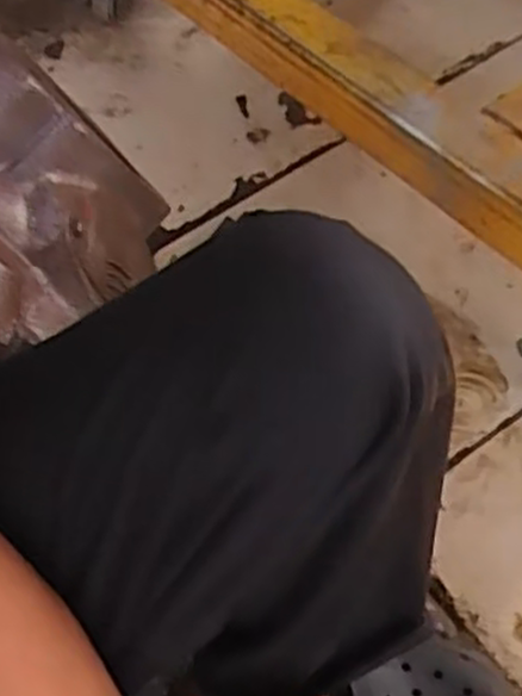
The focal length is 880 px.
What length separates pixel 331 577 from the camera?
1.535ft

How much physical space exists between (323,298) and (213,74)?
0.93 m

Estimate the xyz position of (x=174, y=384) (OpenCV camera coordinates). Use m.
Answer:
(-0.034, 0.014, 0.340)

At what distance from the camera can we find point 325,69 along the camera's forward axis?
966mm

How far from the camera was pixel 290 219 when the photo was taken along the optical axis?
0.36 m

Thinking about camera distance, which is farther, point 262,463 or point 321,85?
point 321,85

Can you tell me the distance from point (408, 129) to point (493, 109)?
0.09 metres

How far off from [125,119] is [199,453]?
0.89 meters

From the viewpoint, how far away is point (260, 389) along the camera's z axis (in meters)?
0.33

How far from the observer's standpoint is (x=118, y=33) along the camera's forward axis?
1268 millimetres

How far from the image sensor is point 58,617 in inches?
14.86

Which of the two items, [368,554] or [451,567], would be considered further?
[451,567]

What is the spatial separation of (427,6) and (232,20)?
36.1 centimetres

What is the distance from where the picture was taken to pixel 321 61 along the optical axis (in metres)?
0.96

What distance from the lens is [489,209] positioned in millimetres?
883

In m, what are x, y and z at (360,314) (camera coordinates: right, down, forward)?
(0.035, -0.012, 0.318)

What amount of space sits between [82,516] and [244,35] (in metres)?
0.80

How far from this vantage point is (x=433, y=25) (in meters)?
1.28

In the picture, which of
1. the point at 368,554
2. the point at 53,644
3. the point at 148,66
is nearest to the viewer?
the point at 53,644

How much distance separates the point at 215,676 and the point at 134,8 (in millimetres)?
981

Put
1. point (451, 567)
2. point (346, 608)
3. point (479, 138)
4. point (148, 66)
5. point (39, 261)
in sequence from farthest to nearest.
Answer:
point (148, 66)
point (479, 138)
point (451, 567)
point (39, 261)
point (346, 608)

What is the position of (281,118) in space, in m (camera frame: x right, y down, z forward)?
(0.025, -0.297, 1.155)

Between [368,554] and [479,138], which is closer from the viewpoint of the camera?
[368,554]
